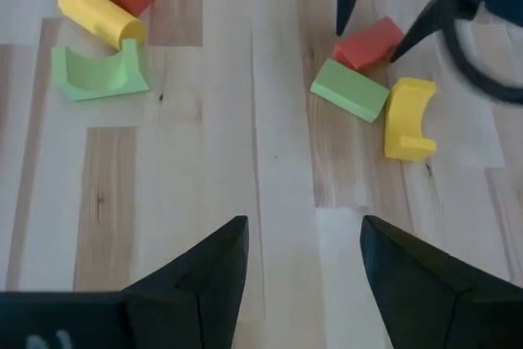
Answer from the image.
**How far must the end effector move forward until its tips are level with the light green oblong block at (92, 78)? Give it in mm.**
161 mm more.

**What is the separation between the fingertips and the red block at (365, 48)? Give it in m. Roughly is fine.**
0.22 m.

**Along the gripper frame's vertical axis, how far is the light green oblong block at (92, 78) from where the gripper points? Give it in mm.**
Shift 43 mm up.

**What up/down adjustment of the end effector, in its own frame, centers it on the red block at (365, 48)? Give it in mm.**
Go 65 mm up.

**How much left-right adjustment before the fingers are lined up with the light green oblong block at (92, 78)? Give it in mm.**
157 mm left, roughly.

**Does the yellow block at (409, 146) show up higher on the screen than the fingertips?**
Yep.

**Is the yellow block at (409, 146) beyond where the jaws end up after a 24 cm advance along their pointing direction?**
nope

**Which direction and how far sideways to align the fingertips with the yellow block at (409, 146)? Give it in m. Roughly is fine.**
About 0.09 m right, I think.

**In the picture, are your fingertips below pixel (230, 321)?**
Nope.

